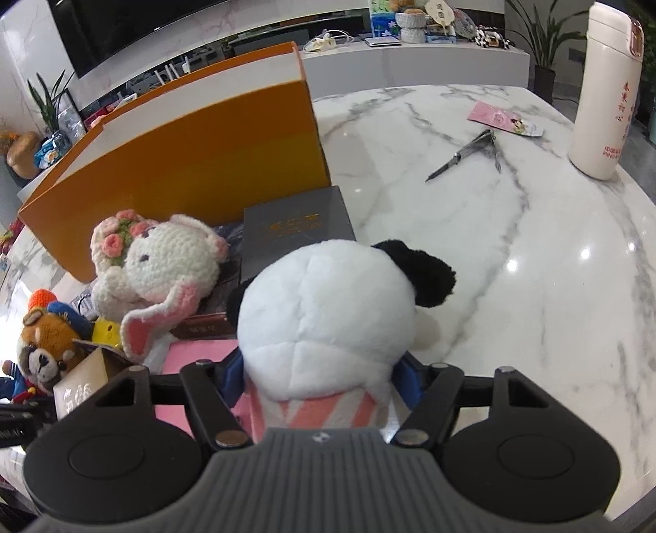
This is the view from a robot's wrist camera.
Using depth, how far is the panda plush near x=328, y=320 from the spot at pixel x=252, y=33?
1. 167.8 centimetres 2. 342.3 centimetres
1
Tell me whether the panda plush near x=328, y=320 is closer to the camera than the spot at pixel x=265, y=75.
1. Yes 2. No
1
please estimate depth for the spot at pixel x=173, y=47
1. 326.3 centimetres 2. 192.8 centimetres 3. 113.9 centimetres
3
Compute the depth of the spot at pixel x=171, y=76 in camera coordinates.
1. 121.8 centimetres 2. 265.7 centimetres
1
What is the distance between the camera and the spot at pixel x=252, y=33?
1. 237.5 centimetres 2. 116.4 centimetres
2
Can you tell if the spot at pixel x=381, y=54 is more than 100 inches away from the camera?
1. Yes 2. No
2
